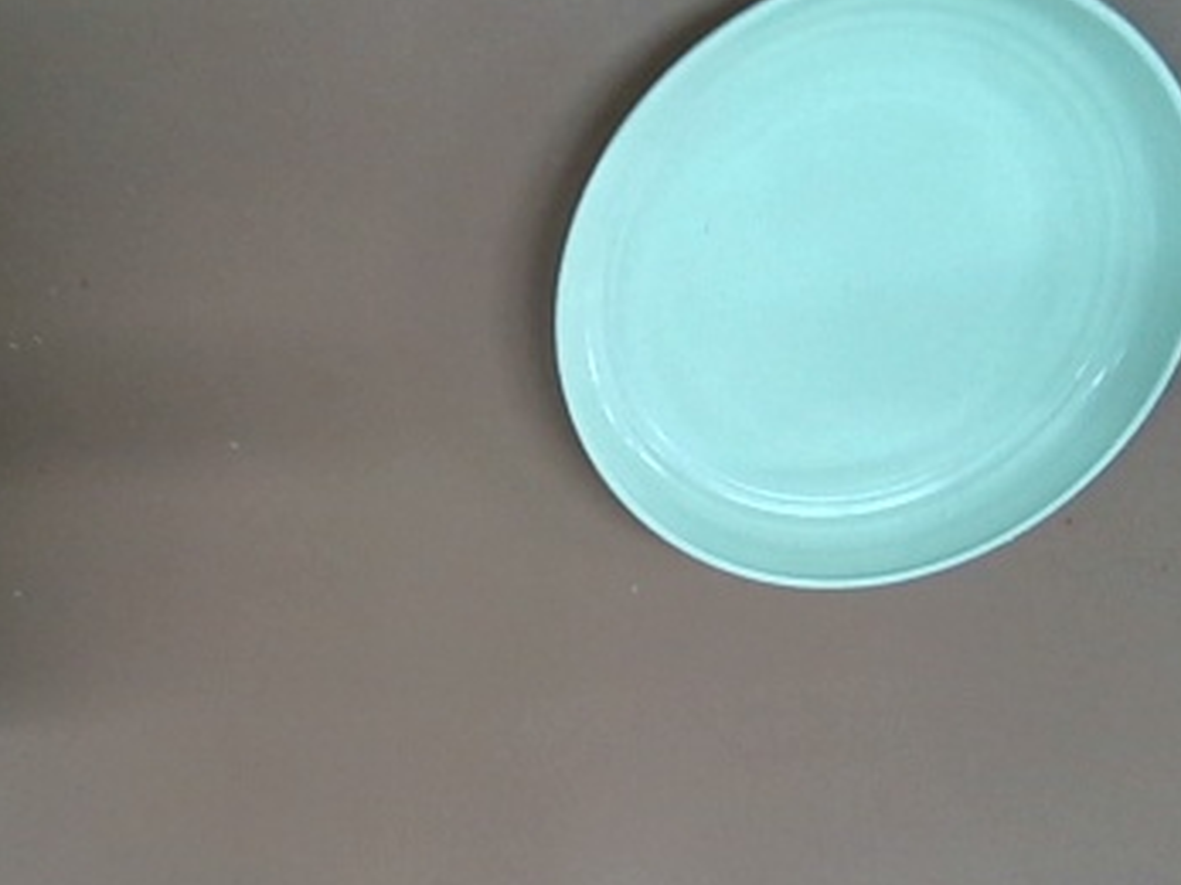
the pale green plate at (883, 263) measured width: 19.8 centimetres
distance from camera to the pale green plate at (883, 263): 41.2 centimetres
